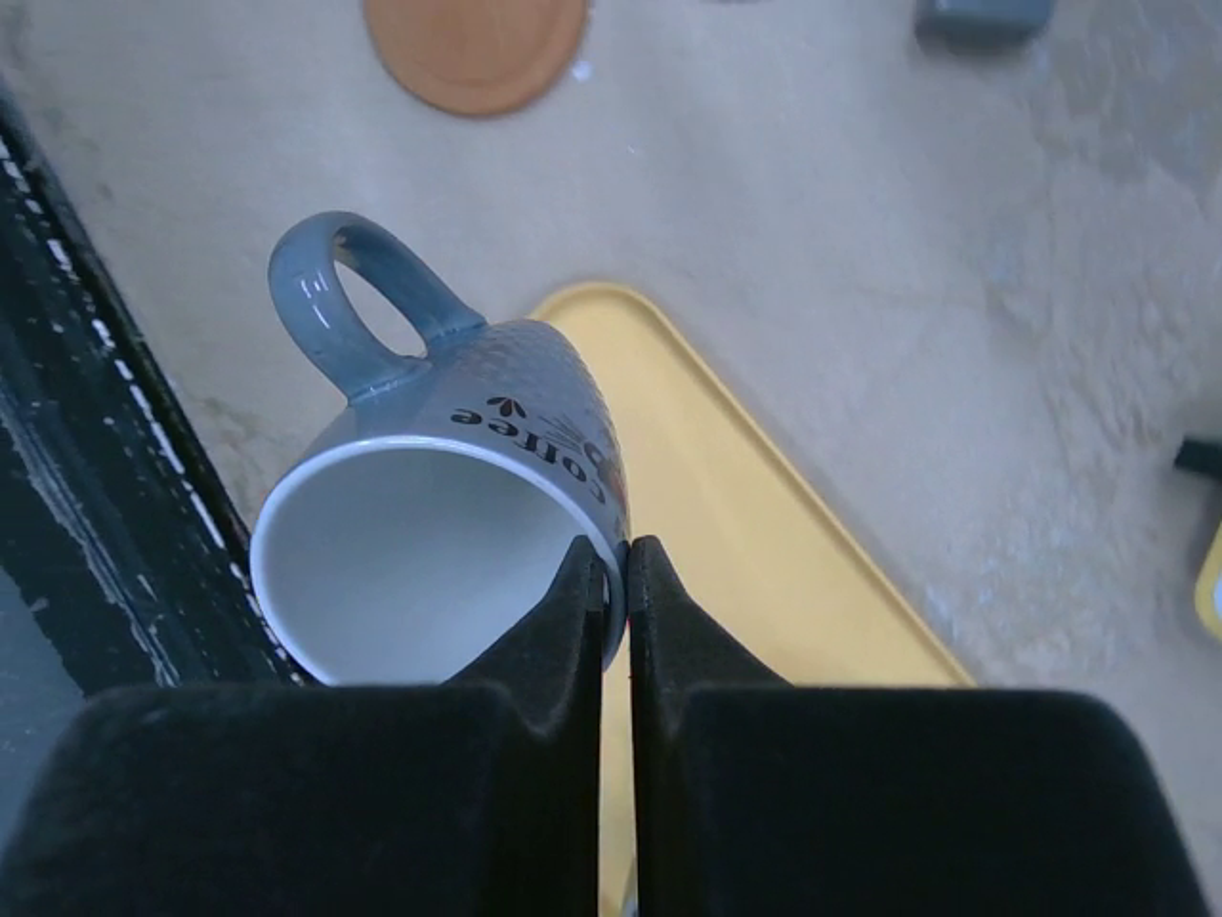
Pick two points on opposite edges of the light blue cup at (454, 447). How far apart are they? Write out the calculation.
Physical span ~ 5.9 cm
Endpoints: (310, 447), (617, 447)
Span in pixels = 617 - 310 = 307 px
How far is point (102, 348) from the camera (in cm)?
34.2
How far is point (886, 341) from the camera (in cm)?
31.0
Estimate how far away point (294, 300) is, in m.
0.131
